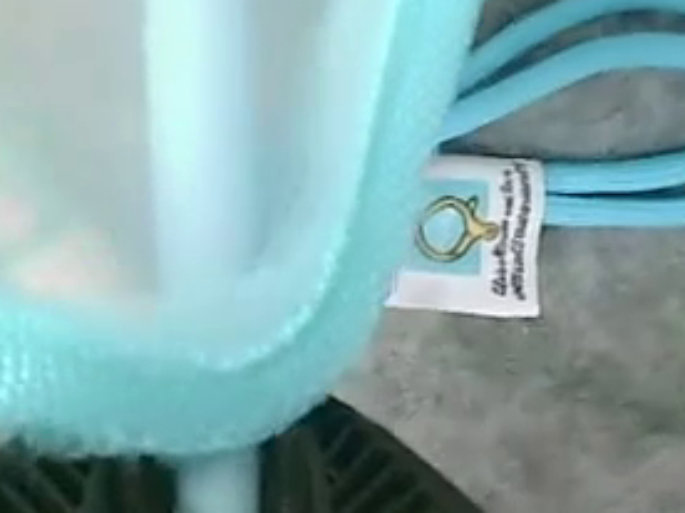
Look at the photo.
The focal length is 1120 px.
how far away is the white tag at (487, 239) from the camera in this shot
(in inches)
8.4 in.
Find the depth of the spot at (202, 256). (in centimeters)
12.1 cm.
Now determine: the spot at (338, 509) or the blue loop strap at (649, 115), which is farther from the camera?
The blue loop strap at (649, 115).
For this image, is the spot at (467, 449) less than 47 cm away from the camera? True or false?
True.
